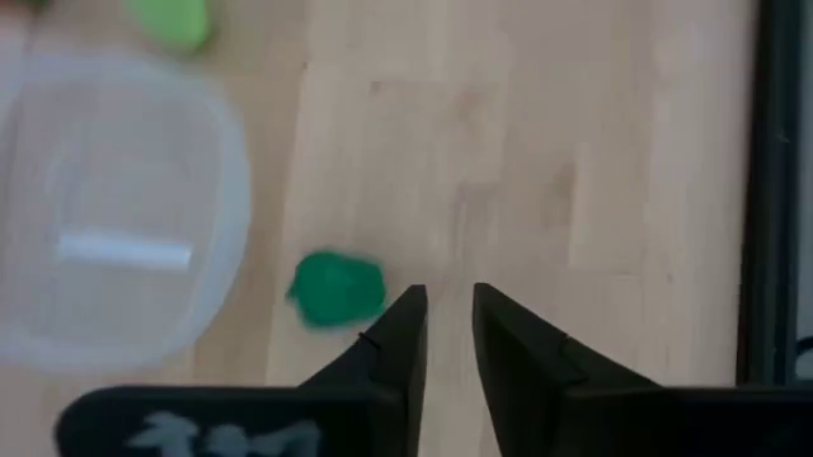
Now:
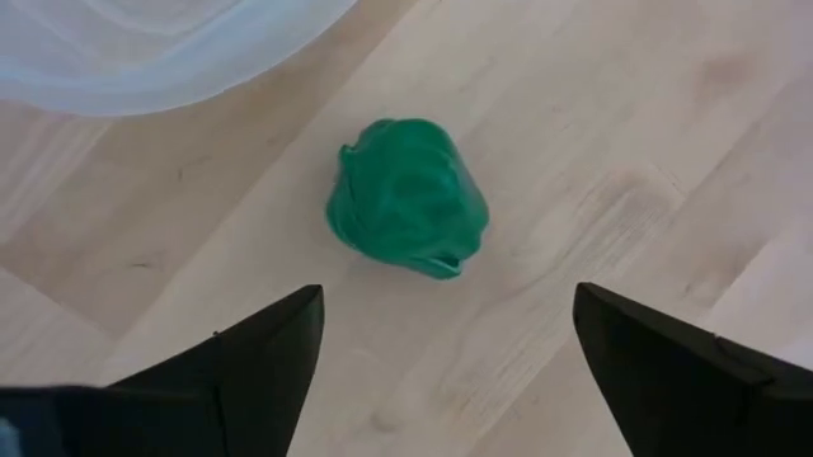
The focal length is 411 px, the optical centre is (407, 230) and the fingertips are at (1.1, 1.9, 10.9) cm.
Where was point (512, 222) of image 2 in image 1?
[410, 257]
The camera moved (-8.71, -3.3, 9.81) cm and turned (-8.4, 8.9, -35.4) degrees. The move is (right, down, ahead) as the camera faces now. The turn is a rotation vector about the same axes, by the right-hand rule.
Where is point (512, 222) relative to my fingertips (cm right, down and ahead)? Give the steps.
Same point in image 1: (410, 257)
Lens distortion: small
With the camera's turn undone = (410, 257) rotated by (8.4, -8.9, 35.4) degrees = (351, 178)
Disparity in x = 351 − 512 = -161 px
Pixels from centre = 351 − 407 = -56 px
Depth = (focal length × move right − pixels from centre × move ahead) / disparity = (411 × (-8.71) − (-56) × 9.81) / (-161) = (-3579.81 − (-549.36)) / (-161) = -3030.45 / (-161) = 18.8 cm
Right of the camera = (x − centre x) × depth / focal length = (512 − 407) × 18.8 / 411 = 4.8 cm
Down from the camera = (y − centre y) × depth / focal length = (222 − 230) × 18.8 / 411 = -0.4 cm
Offset = (right, down, depth) − fingertips = (4.8, -0.4, 18.8) − (1.1, 1.9, 10.9) = (3.7, -2.3, 7.9) cm
Between the fingers? no
